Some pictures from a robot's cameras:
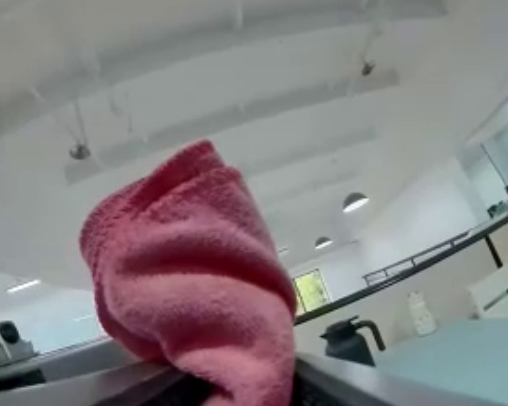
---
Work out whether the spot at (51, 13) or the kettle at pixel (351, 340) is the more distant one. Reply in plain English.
the spot at (51, 13)
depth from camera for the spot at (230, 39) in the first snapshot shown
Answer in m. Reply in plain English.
Its depth is about 2.55 meters.
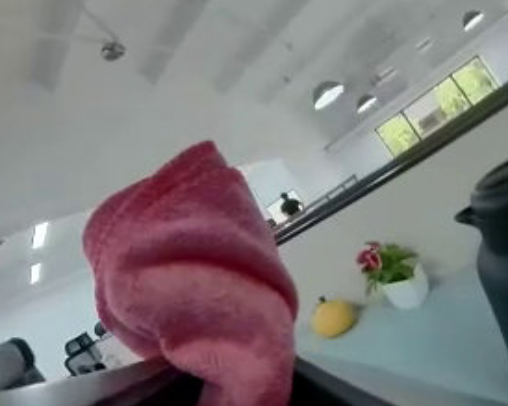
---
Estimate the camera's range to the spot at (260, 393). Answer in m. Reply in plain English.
0.07 meters from the camera.
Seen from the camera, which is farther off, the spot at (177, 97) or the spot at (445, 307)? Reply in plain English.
The spot at (177, 97).
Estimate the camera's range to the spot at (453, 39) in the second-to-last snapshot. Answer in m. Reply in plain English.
The depth is 3.02 meters.
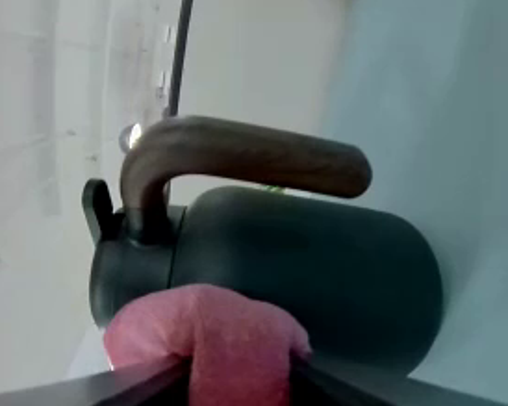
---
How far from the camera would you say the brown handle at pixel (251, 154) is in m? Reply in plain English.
The depth is 0.11 meters.
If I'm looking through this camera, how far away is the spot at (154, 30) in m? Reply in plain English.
Estimated at 4.78 meters.
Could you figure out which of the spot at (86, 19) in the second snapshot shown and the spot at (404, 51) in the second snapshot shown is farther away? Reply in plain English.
It would be the spot at (404, 51) in the second snapshot shown.
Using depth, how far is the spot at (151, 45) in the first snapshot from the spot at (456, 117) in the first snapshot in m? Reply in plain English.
Estimated: 4.06 meters.
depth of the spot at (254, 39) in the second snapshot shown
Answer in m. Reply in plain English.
The depth is 3.87 meters.
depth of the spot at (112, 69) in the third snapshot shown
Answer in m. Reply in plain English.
Its depth is about 4.32 meters.
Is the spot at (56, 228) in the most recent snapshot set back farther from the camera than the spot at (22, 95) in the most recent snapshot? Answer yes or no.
yes
